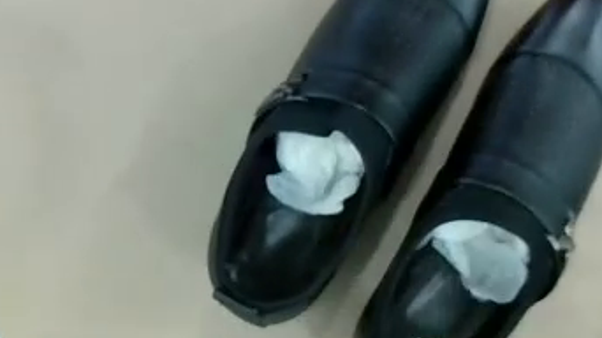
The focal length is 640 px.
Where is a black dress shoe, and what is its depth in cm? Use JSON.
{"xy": [382, 60], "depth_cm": 32.0}
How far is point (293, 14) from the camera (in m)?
0.401
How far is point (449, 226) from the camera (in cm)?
28.9
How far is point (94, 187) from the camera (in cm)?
43.6
